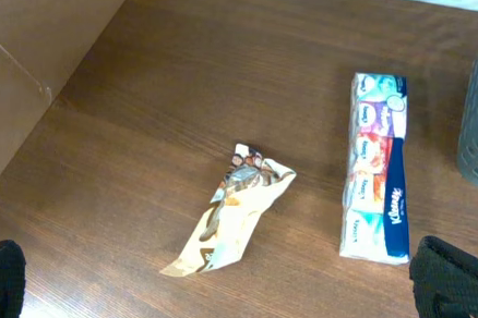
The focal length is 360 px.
> Is it wrong to say that the small beige packet @ (229, 210) sits left of the tissue pack from the camera's point of view?
no
> If the tissue pack and the small beige packet @ (229, 210) traded places, would the small beige packet @ (229, 210) end up to the right or left of the tissue pack?
right
